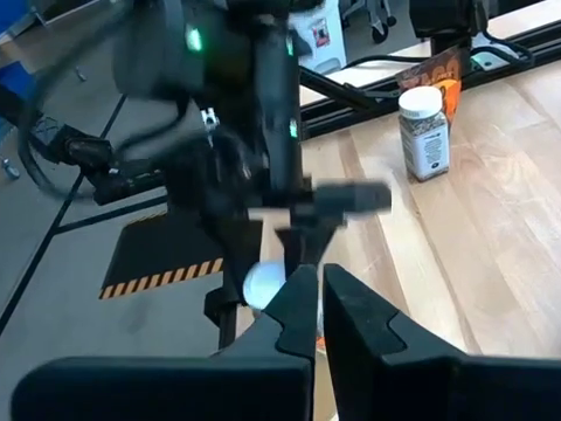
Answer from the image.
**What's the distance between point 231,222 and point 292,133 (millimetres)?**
My estimate is 87 millimetres.

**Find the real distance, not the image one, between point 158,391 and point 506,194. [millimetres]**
About 467 millimetres apart.

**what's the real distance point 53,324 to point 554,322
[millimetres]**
I get 1937 millimetres.

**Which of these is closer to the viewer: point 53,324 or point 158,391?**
That's point 158,391.

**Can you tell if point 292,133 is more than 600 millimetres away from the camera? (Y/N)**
N

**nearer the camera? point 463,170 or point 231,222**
That's point 231,222.

